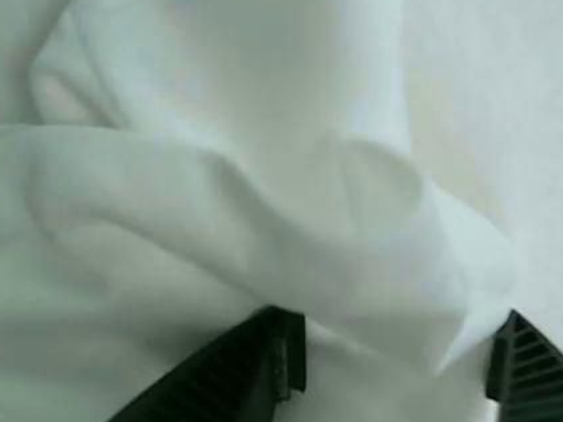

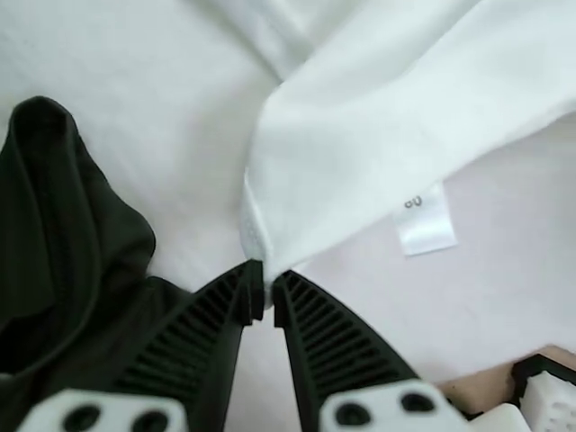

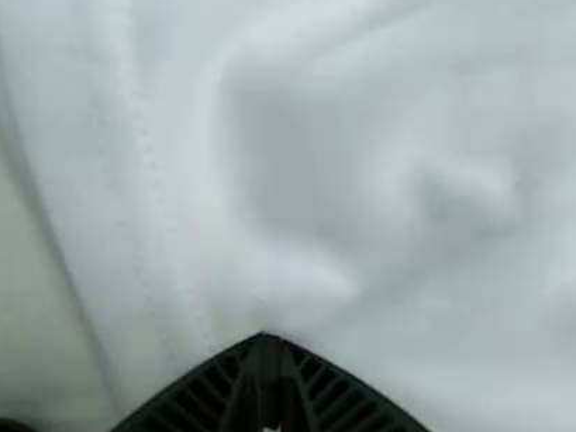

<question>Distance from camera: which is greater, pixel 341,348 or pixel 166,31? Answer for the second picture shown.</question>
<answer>Pixel 166,31.</answer>
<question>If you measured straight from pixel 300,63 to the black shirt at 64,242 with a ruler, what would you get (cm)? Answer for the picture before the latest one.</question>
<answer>10.6 cm.</answer>
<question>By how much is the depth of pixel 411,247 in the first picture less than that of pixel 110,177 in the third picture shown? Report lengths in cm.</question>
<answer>2.0 cm.</answer>
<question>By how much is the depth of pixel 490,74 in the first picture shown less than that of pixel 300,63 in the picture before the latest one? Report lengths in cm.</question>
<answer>4.4 cm.</answer>
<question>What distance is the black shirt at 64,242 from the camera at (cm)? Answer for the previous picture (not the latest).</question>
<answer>14.3 cm.</answer>
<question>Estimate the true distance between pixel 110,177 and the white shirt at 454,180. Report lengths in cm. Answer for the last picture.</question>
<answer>6.8 cm.</answer>
